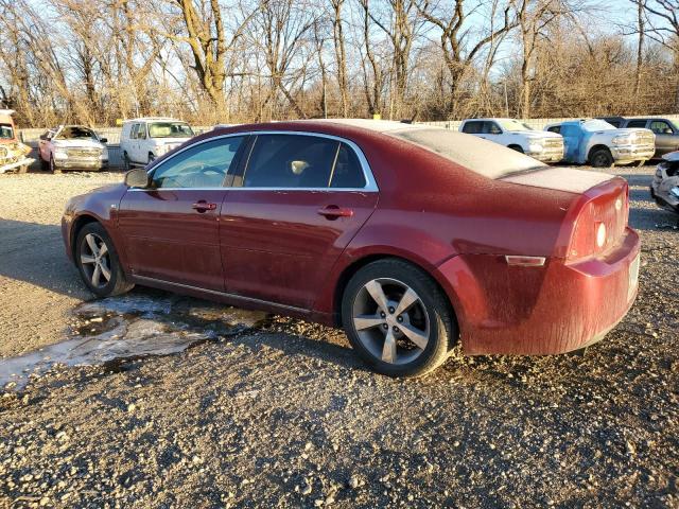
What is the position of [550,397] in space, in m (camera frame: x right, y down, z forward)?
(1.18, 0.80, 3.27)

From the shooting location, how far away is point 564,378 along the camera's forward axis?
11.5 ft

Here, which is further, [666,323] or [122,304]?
[122,304]

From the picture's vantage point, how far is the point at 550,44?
32000 mm

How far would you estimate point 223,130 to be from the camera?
14.9 feet

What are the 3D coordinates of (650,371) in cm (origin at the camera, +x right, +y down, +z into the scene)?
(187, 70, 351)

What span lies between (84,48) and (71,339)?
38581 mm

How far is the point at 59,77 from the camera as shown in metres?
36.4

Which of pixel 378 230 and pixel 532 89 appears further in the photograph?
pixel 532 89

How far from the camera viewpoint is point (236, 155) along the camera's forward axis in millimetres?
4367

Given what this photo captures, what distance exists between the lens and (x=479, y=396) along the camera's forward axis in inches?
131

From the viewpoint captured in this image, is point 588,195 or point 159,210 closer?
point 588,195

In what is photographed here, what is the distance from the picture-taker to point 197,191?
450 centimetres

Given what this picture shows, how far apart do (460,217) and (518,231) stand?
329 mm

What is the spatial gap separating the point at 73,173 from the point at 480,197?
68.4 feet

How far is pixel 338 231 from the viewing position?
3.65 metres

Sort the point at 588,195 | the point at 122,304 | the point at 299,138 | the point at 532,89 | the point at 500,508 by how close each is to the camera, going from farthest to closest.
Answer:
1. the point at 532,89
2. the point at 122,304
3. the point at 299,138
4. the point at 588,195
5. the point at 500,508

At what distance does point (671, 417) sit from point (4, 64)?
42190mm

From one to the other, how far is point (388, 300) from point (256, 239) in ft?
3.59

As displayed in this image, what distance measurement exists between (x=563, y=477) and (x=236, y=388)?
1.87 metres

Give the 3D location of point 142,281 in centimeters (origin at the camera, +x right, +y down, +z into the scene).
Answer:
(-171, 24, 508)

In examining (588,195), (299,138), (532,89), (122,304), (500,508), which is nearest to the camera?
(500,508)

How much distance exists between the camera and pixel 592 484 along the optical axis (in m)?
2.50
